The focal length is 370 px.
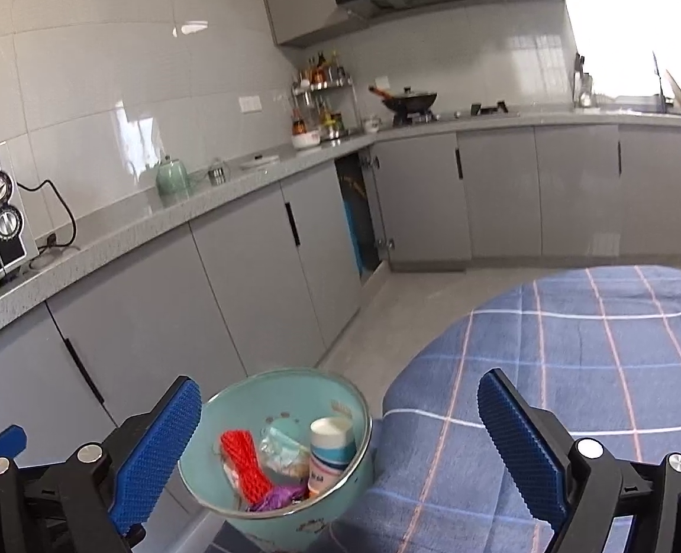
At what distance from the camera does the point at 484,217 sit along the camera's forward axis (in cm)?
170.6

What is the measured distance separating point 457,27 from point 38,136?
7.201 feet

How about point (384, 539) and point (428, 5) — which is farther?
point (428, 5)

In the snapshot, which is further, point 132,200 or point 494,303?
point 132,200

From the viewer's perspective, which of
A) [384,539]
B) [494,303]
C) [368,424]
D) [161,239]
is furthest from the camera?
[161,239]

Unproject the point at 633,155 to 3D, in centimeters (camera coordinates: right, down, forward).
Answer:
(136.5, -55.9, 122.0)

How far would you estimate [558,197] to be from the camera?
58.76 inches

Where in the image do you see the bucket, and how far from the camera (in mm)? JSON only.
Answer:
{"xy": [281, 521], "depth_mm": 269}

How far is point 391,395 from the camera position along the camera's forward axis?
1.164ft

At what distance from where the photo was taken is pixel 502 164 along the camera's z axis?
60.98 inches

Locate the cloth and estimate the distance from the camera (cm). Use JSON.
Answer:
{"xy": [607, 361], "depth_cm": 30.8}

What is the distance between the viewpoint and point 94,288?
585 mm

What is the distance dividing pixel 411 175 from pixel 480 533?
173.1cm

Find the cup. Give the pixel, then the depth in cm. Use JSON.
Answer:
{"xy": [331, 453], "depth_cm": 39.4}

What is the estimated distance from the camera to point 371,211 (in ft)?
6.367

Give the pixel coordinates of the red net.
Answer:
(242, 465)

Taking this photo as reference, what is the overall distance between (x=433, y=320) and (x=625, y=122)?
1.316 m

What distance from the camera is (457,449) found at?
0.264m

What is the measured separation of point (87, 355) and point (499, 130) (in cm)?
172.9

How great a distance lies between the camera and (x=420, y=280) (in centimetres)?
191.3

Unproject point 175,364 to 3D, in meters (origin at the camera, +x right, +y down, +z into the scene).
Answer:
(-0.378, 0.201, 0.763)
